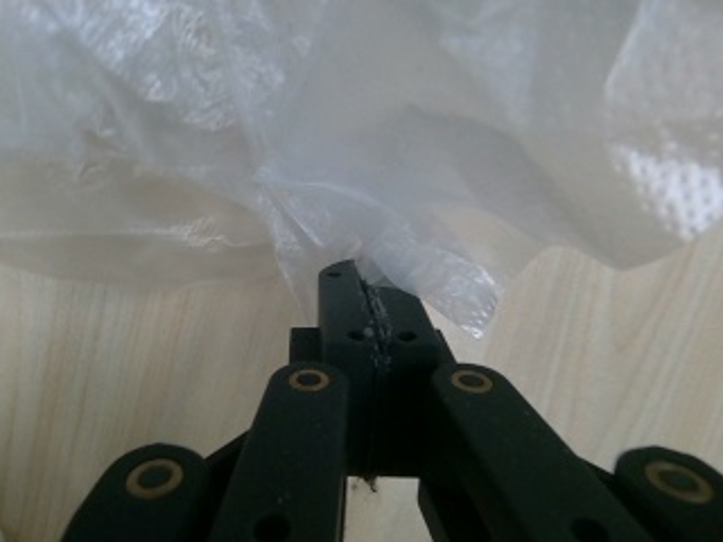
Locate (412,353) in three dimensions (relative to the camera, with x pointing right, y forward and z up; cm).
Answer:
(0.8, 8.1, -1.3)

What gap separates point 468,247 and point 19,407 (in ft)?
0.393

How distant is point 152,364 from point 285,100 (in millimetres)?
75

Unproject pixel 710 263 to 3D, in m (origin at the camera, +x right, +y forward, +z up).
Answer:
(0.099, 0.149, 0.002)

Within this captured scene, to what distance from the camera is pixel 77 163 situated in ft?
0.304

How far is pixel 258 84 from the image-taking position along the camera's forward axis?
3.92 inches

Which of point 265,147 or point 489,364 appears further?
point 489,364

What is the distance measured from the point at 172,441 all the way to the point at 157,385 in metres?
0.016

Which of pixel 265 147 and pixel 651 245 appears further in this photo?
pixel 651 245

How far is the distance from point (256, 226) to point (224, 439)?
6.2 centimetres

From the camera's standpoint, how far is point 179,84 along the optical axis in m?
0.095

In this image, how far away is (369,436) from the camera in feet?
0.267

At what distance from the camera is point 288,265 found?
10.9 cm

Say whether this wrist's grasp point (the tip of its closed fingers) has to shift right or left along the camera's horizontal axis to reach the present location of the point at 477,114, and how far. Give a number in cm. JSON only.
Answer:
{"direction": "right", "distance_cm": 2.6}

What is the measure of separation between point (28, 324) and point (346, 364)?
9.0 centimetres

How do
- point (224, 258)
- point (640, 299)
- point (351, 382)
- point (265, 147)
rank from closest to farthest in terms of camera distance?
point (351, 382) → point (265, 147) → point (224, 258) → point (640, 299)

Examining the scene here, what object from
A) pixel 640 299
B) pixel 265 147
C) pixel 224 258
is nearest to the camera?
pixel 265 147

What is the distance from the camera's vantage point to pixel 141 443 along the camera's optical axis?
0.409 ft

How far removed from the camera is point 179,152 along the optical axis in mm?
98

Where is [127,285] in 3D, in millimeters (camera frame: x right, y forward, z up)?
(-60, 120, -4)

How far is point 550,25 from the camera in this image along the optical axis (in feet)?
0.344

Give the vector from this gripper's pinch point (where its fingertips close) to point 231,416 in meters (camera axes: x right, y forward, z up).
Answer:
(-0.034, 0.015, -0.032)

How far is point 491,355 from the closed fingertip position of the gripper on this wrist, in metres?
0.048

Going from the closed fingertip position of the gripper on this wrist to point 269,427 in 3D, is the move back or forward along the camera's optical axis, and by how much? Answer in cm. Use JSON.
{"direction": "back", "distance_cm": 5.2}

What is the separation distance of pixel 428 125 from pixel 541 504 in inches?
3.13

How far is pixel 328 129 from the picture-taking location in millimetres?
105
